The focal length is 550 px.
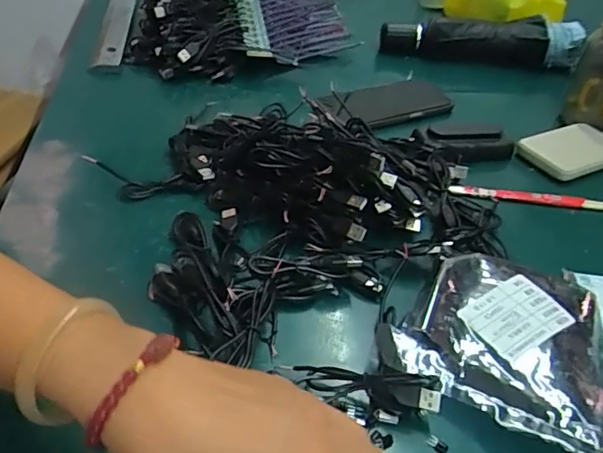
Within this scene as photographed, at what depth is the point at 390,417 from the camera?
349 millimetres

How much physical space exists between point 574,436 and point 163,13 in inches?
24.22

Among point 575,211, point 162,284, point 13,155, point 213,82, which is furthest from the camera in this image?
point 13,155

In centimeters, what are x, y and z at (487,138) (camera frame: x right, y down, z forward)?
(19.4, -9.2, 58.1)

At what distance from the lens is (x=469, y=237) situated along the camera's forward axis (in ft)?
1.544

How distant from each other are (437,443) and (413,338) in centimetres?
6.6

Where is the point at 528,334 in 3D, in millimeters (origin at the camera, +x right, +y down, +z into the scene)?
(152, 72, 378)

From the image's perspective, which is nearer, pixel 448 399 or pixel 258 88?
pixel 448 399

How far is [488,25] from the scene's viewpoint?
740mm

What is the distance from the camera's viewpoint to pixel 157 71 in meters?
0.672

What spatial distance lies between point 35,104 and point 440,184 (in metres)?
0.812

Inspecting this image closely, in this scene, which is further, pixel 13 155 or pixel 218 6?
pixel 13 155

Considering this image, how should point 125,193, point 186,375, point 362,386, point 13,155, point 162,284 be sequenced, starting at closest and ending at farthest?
1. point 186,375
2. point 362,386
3. point 162,284
4. point 125,193
5. point 13,155

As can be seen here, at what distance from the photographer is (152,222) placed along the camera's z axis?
46.5cm

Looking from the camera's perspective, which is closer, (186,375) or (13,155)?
(186,375)

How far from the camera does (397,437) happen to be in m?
0.342

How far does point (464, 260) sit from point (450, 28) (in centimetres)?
43.9

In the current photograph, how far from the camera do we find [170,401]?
23.3 cm

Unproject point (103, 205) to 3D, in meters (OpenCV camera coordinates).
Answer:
(-0.174, -0.019, 0.477)

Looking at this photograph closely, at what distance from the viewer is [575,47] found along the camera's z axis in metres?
0.738

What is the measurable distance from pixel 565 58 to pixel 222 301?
616 mm

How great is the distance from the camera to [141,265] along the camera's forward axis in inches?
17.10

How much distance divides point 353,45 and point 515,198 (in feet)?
1.082
